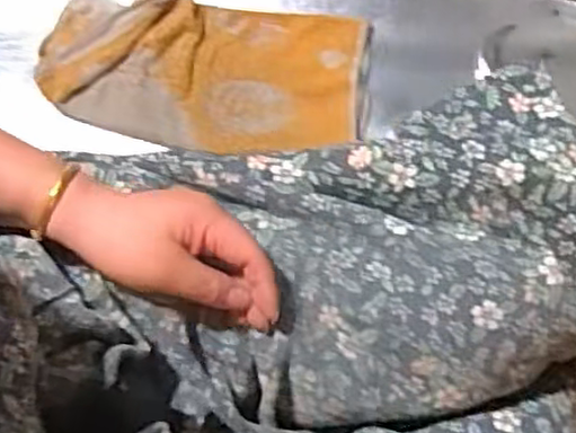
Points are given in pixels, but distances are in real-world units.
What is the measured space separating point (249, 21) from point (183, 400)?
30.9cm

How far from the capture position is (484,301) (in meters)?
0.520

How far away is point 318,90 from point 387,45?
0.241ft

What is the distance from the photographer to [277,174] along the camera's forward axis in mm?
571

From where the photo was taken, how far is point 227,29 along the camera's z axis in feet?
2.085

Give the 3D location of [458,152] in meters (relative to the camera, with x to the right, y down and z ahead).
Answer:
(0.125, -0.047, 0.561)

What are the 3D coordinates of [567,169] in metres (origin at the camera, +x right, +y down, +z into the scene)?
(0.208, -0.035, 0.565)

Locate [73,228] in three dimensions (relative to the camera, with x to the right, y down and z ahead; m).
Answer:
(-0.128, 0.007, 0.471)

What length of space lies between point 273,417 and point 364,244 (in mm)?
135

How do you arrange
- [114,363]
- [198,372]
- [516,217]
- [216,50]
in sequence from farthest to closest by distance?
[216,50] → [516,217] → [198,372] → [114,363]

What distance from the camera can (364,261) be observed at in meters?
0.538

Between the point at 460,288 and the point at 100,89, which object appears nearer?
the point at 460,288

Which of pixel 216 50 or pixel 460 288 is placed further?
pixel 216 50

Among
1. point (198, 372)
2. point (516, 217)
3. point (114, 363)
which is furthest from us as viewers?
point (516, 217)

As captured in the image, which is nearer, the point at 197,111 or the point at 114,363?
the point at 114,363

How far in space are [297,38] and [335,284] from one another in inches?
8.57

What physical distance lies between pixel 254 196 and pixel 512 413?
0.815 ft

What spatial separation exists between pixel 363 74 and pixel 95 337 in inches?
11.83

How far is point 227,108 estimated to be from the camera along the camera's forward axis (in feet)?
1.987

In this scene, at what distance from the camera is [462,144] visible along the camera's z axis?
0.563m

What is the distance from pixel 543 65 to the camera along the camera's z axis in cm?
61.2

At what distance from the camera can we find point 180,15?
622mm

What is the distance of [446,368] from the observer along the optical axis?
20.76 inches
